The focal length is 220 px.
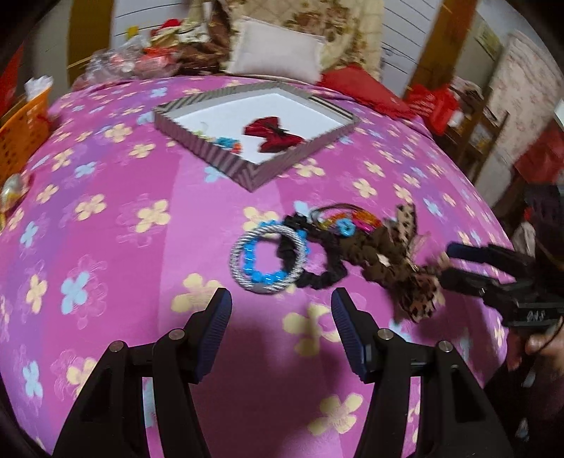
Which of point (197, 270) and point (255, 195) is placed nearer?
point (197, 270)

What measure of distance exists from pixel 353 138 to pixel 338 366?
1.320 feet

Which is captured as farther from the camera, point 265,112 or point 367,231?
point 265,112

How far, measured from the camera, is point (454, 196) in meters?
0.385

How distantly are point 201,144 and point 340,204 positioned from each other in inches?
6.94

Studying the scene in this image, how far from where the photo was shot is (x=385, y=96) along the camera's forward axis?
0.634m

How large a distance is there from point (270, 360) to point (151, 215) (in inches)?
6.54

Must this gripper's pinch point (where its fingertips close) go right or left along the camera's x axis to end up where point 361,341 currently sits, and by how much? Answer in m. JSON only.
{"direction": "right", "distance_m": 0.030}

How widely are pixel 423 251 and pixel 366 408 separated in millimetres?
200

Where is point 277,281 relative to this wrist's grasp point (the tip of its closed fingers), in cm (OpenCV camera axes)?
(-0.4, -0.1, 3.1)

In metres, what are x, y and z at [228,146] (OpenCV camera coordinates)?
(-0.069, -0.118, 0.259)

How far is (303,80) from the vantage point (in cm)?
73.4

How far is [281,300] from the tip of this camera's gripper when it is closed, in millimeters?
35

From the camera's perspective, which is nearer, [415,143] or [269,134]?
[269,134]

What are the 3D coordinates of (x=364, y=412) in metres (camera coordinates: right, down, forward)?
(0.063, 0.134, 0.116)

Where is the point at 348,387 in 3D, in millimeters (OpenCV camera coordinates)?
(50, 113, 128)

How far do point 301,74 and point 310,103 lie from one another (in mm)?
472

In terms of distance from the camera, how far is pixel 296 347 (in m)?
0.142

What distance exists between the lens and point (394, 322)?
0.554ft

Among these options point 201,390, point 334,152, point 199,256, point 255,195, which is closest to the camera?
point 201,390

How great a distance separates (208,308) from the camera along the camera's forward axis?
93 millimetres

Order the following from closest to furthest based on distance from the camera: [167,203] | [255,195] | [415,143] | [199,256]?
[199,256] < [167,203] < [255,195] < [415,143]

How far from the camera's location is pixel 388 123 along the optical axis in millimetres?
570

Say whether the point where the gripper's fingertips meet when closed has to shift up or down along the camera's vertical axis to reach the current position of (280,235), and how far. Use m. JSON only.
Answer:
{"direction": "up", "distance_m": 0.036}

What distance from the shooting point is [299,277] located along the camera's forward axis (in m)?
0.168

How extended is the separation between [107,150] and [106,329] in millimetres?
256

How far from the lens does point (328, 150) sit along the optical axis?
327 mm
